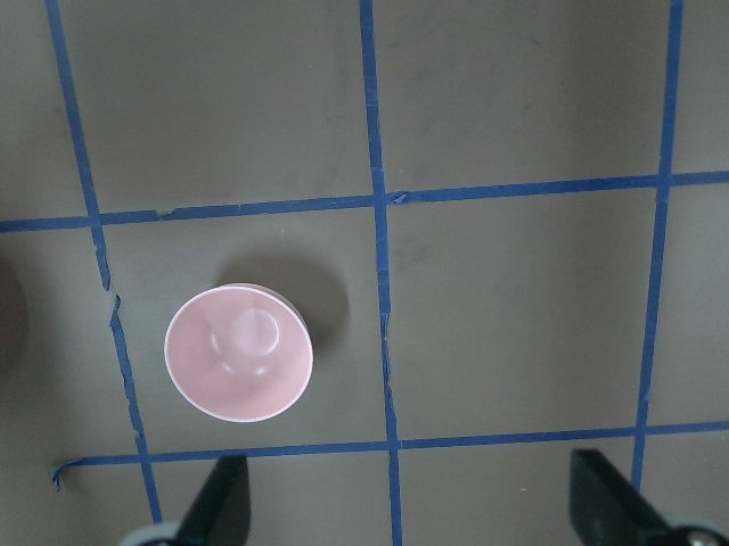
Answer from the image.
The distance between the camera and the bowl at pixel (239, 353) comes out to 48.1 centimeters.
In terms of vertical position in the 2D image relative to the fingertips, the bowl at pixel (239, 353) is further up.
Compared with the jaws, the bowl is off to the left.
